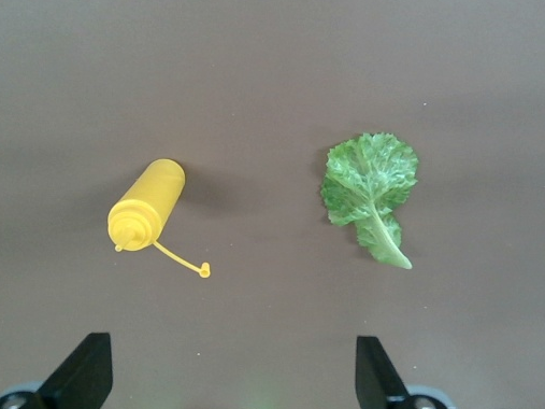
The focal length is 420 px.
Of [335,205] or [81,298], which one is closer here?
[335,205]

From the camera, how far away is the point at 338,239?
0.536 meters

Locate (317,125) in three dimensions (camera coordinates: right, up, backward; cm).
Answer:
(5.2, 9.1, -47.7)

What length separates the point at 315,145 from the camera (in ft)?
1.597

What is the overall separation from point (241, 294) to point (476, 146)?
0.348 metres

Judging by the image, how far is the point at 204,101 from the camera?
461 mm

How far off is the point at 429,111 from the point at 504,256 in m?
0.232

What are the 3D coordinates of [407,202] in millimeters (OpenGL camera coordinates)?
(168, 2, -520)

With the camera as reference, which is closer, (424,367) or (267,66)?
(267,66)

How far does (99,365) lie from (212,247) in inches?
15.48

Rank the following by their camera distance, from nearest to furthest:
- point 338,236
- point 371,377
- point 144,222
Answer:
point 371,377 < point 144,222 < point 338,236

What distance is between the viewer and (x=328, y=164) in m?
0.472

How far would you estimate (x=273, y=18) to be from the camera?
16.92 inches

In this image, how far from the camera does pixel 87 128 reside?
46.8 centimetres

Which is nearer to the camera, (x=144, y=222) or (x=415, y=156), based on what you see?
(x=144, y=222)

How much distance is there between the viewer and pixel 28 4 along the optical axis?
415 mm

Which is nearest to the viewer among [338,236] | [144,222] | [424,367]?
[144,222]

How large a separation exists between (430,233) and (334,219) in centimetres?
13.1

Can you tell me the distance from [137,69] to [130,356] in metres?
0.401

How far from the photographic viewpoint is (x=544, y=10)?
0.437 meters

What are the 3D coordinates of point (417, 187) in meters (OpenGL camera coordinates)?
(0.178, 0.021, -0.512)

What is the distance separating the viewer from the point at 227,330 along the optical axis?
0.586 m

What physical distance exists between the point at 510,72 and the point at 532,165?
4.73 inches
